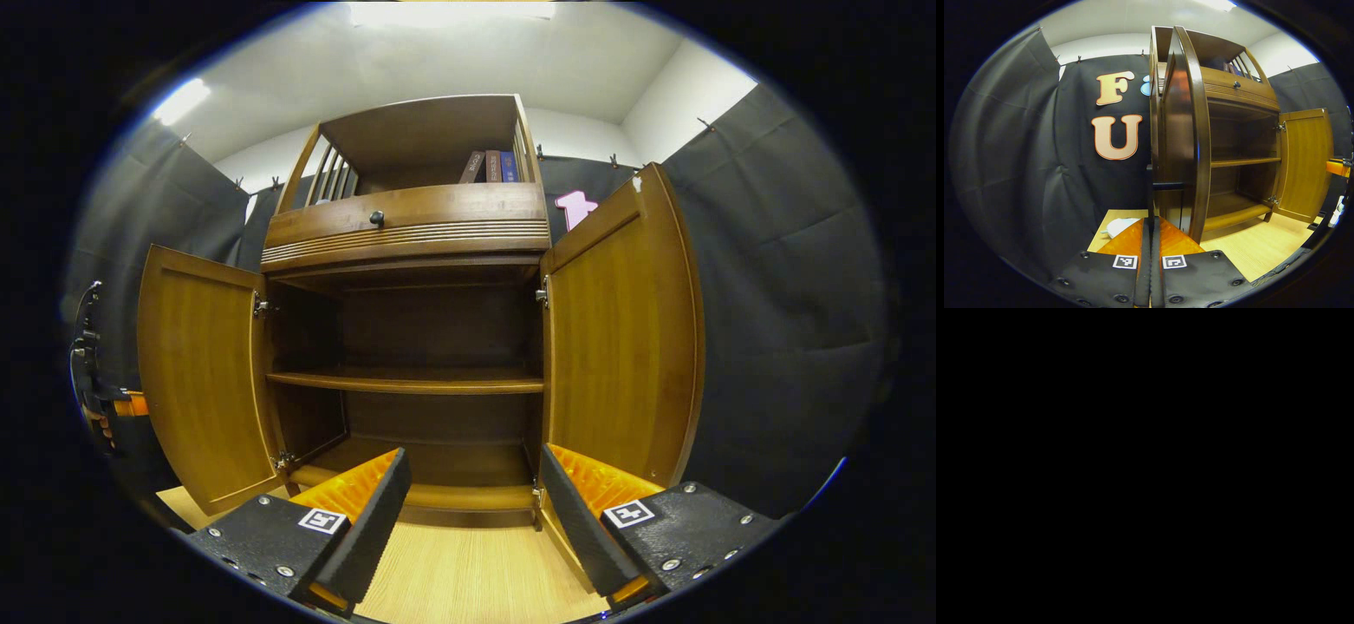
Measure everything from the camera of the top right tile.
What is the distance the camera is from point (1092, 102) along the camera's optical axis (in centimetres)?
82.5

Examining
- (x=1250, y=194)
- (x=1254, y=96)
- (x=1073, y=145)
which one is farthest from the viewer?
(x=1073, y=145)

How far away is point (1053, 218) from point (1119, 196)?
50.3cm

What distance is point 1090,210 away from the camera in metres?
0.878

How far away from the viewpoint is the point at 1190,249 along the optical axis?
0.070 metres

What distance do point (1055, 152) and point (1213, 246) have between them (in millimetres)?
1009

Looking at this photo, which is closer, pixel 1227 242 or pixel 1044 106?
pixel 1227 242

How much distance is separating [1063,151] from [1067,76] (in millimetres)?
715

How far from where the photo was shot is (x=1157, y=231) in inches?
4.00

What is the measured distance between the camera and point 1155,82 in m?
0.369

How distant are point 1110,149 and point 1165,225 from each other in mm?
788

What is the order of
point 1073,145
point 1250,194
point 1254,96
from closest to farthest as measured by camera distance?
point 1254,96 < point 1250,194 < point 1073,145

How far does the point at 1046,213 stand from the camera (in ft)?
1.808

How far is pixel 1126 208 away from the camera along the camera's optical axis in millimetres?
949

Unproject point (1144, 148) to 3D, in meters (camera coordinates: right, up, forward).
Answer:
(-0.029, 0.042, 0.865)

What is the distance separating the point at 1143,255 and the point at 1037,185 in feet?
2.547

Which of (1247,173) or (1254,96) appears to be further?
(1247,173)

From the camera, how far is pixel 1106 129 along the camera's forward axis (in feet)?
2.728

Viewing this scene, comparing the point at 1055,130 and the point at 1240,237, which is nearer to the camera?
the point at 1240,237

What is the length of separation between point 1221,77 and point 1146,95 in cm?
56.4

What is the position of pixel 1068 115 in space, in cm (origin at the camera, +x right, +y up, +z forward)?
(-56.5, 30.4, 79.9)

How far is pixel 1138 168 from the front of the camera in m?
0.888

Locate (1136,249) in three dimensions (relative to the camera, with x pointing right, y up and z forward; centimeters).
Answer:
(-0.9, -7.5, 7.3)
